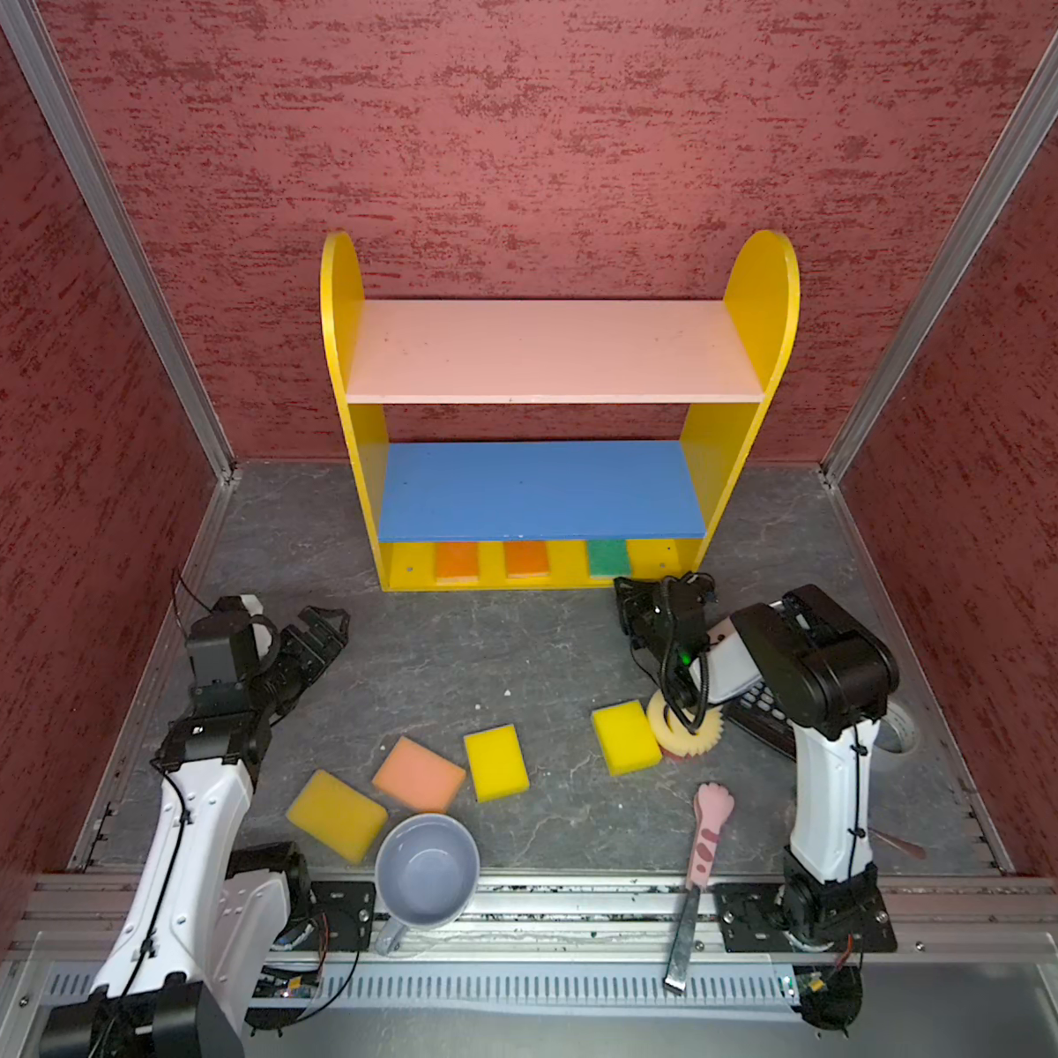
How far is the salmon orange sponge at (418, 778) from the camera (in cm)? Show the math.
Endpoints: (382, 758), (455, 799)
Real size ≈ 11.0 cm
Apparent size = √((455 - 382)² + (799 - 758)²) = 84 px
Focal length ≈ 640 px
Depth = focal length × real size / apparent size = 640 × 11.0 / 84 = 83.8 cm
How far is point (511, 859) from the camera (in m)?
0.80
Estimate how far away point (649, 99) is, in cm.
78.6
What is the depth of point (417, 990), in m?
0.71
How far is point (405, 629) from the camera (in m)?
1.01
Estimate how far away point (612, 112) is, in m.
0.80
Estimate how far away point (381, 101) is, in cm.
78.8
